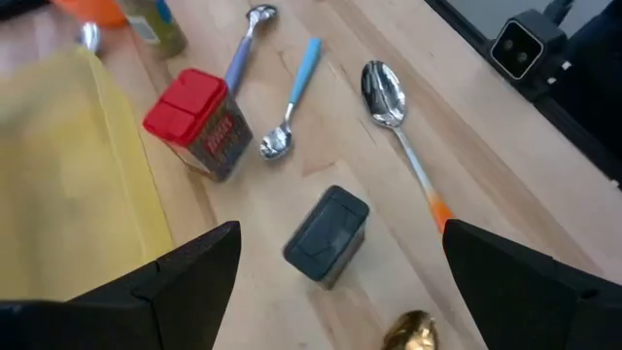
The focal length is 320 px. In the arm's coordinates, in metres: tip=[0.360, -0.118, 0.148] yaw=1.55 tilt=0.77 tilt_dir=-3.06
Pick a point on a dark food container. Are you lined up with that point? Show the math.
Dark food container: pixel (323, 246)
Going straight down, the gripper lands at: (346, 282)
Gap right in the picture ≈ -0.013 m
Gap up in the picture ≈ 0.013 m
Picture right, in the arm's axes = (cos(yaw), sin(yaw)) = (cos(1.55), sin(1.55)) = (0.021, 1.000)
Picture up, in the arm's axes = (-sin(yaw), cos(yaw)) = (-1.000, 0.021)
Move = gap right × picture right + gap up × picture up = -0.013 × (0.021, 1.000) + 0.013 × (-1.000, 0.021) = (-0.013, -0.013) m
New position = tip + move = (0.360, -0.118) + (-0.013, -0.013) = (0.347, -0.131) m
Distance to move = √((-0.013)² + (-0.013)²) = 0.018 m
Lined up (within 0.02 m)? 0.018 < 0.02, so yes
